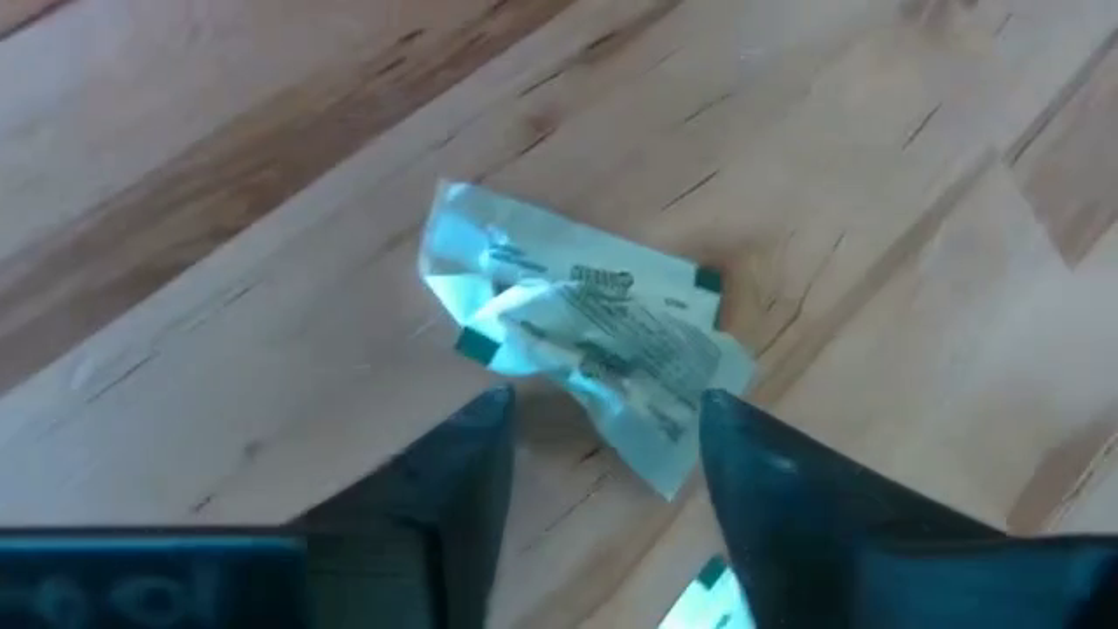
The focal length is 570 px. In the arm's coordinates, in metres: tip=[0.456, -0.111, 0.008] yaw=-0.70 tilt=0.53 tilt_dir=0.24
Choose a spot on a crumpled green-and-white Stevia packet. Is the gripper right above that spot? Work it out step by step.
Crumpled green-and-white Stevia packet: pixel (586, 332)
Going straight down, the gripper lands at: (615, 419)
Gap right in the image ≈ -0.009 m
Gap up in the image ≈ 0.016 m
Image right, in the arm's axes = (cos(yaw), sin(yaw)) = (cos(-0.70), sin(-0.70)) = (0.765, -0.644)
Image up, in the arm's axes = (-sin(yaw), cos(yaw)) = (0.644, 0.765)
Move = gap right · image right + gap up · image up = -0.009 · (0.765, -0.644) + 0.016 · (0.644, 0.765) = (0.003, 0.018) m
Goal = tip + move = (0.456, -0.111) + (0.003, 0.018) = (0.459, -0.093) m
Length of the move = √(0.003² + 0.018²) = 0.018 m
Lined up (within 0.02 m)? 0.018 < 0.02, so yes
